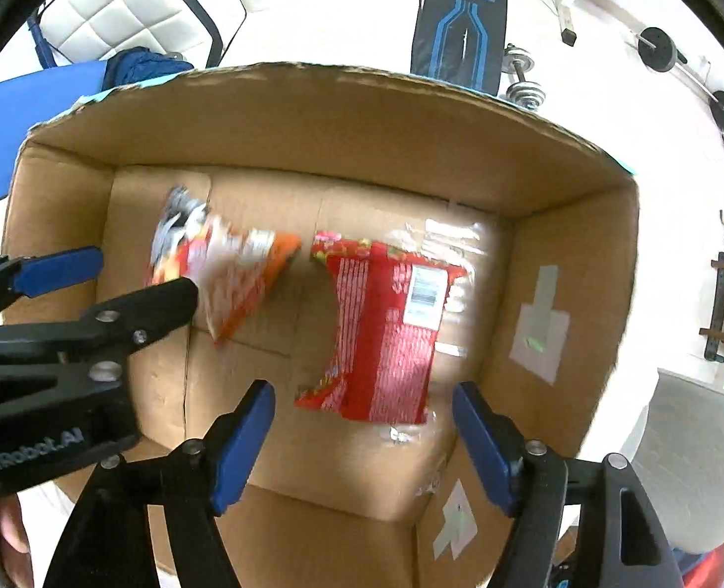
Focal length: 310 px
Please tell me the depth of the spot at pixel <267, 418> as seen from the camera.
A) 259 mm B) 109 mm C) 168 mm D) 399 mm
B)
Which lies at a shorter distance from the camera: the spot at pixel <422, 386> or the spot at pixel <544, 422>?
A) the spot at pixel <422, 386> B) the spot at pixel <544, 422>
B)
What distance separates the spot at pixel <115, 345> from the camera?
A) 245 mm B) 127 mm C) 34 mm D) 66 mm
D)
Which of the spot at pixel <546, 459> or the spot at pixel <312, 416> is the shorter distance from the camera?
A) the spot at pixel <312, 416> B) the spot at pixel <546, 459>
B)
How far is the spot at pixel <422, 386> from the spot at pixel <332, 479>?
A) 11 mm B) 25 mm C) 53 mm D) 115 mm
D)
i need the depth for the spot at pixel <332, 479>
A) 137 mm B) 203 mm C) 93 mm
B)
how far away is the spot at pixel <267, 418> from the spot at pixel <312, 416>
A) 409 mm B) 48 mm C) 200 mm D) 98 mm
D)
